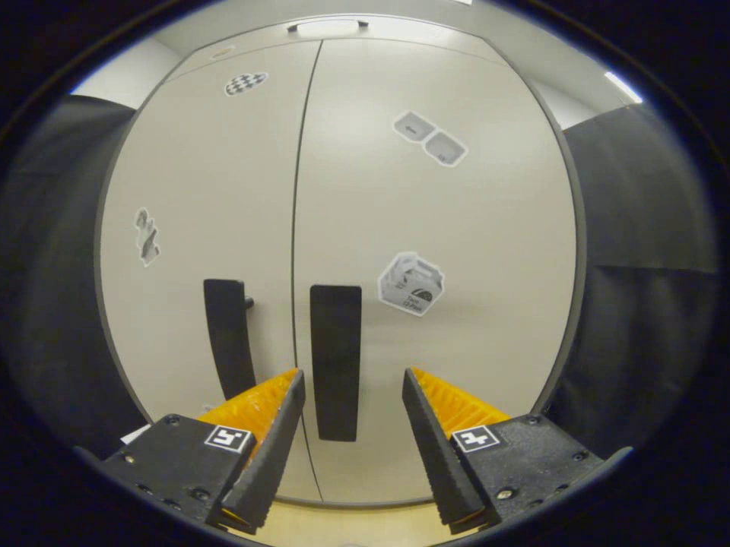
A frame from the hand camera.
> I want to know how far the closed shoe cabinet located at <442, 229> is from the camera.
about 16.6 centimetres
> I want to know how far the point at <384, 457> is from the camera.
about 18.7 centimetres
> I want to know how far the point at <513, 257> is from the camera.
about 16.9 centimetres
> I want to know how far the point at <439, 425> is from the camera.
about 7.9 centimetres
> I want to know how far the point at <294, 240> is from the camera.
about 16.5 centimetres
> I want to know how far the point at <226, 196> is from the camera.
about 16.0 centimetres
